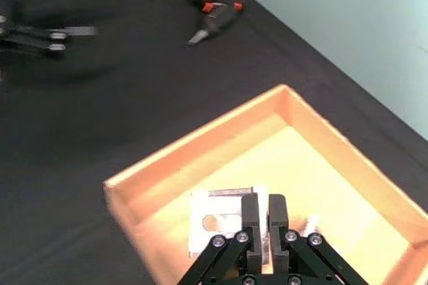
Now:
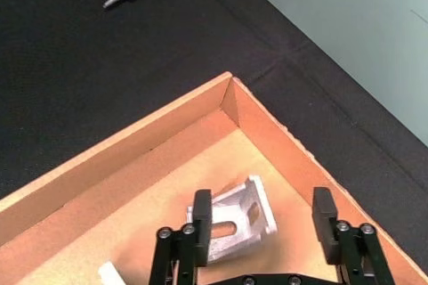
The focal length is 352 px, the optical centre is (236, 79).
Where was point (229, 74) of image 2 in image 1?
[283, 85]
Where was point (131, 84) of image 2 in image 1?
[213, 95]
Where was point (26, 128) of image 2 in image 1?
[150, 121]
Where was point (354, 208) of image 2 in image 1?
[375, 173]
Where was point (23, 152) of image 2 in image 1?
[150, 135]
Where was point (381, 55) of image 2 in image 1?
[396, 86]
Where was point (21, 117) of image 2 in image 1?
[146, 113]
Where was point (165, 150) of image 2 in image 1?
[241, 138]
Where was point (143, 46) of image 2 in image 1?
[218, 70]
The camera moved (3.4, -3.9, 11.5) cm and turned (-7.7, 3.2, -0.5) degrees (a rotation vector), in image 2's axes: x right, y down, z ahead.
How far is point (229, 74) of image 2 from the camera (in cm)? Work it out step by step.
Match in image 1: (283, 85)
Lens distortion: small
Without the rotation = (283, 85) rotated by (7.7, -3.2, 0.5) degrees = (263, 38)
Disparity in y = 38 - 74 = -36 px
Pixels from centre = 38 - 79 = -41 px
Depth = (focal length * move down - pixels from centre * move ahead) / disparity = (352 * (-3.9) - (-41) * 11.5) / (-36) = (-1372.8 - (-471.5)) / (-36) = -901.3 / (-36) = 25.0 cm
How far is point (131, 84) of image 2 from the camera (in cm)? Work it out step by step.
Match in image 1: (213, 95)
Lens distortion: small
Without the rotation = (213, 95) rotated by (7.7, -3.2, 0.5) degrees = (193, 47)
Disparity in x = 193 - 131 = 62 px
Pixels from centre = 193 - 236 = -43 px
Depth = (focal length * move right - pixels from centre * move ahead) / disparity = (352 * 3.4 - (-43) * 11.5) / 62 = (1196.8 - (-494.5)) / 62 = 1691.3 / 62 = 27.3 cm
